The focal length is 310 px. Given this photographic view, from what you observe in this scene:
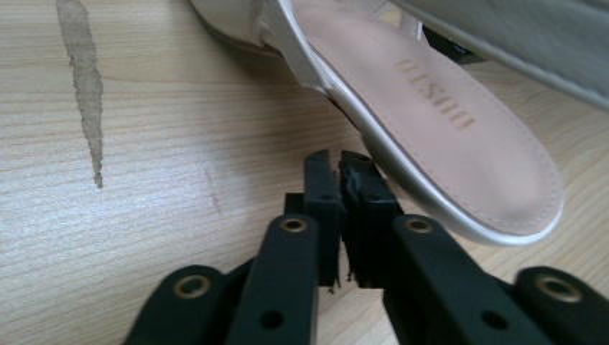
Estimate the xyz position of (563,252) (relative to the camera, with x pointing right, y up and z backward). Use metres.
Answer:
(0.158, -0.049, -0.187)

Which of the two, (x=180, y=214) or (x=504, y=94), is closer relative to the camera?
(x=180, y=214)

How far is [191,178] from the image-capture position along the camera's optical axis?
0.113m

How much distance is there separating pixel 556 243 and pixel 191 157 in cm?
21.3

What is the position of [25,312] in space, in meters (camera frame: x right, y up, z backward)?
(-0.076, -0.039, -0.085)

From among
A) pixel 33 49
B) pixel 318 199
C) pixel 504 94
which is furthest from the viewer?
pixel 504 94

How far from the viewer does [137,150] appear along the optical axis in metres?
0.108

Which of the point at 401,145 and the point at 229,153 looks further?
the point at 229,153

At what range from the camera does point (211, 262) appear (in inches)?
4.22

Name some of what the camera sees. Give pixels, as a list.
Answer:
- pink insole (433, 121)

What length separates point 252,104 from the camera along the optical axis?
0.131 meters

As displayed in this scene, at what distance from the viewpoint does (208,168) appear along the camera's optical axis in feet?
0.381

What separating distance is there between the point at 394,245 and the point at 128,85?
4.18 inches

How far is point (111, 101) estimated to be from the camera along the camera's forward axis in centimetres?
10.9

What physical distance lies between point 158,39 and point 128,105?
32 mm

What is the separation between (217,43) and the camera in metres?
0.133

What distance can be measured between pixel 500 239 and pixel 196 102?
113 mm

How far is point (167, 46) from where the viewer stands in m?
0.124
